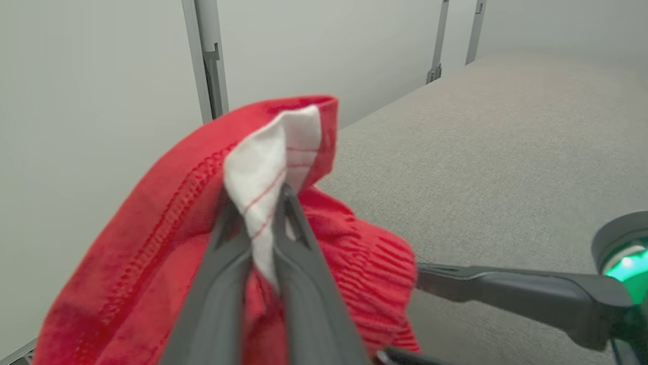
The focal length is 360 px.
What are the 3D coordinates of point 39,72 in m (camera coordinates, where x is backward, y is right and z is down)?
(-0.463, -0.419, -0.164)

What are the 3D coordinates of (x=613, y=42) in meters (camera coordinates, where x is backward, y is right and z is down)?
(-1.143, 0.863, -0.418)

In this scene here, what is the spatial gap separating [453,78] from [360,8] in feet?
1.107

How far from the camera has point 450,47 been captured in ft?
5.063

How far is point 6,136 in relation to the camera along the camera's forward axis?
453 millimetres

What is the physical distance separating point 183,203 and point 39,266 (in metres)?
0.666

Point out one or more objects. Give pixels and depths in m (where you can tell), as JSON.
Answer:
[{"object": "grey seat", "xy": [536, 137], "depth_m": 0.611}, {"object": "red garment", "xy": [132, 299]}]

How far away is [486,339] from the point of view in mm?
387

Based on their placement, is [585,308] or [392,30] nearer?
[585,308]

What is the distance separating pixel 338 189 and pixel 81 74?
1.460 feet

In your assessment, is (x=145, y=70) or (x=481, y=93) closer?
(x=145, y=70)

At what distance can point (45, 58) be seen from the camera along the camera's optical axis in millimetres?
463

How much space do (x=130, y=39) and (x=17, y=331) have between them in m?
0.556

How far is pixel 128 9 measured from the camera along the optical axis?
0.537 m

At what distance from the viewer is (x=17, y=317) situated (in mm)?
548

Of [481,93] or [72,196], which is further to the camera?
[481,93]

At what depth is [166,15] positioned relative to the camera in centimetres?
59.3

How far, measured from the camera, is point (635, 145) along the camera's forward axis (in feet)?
1.965
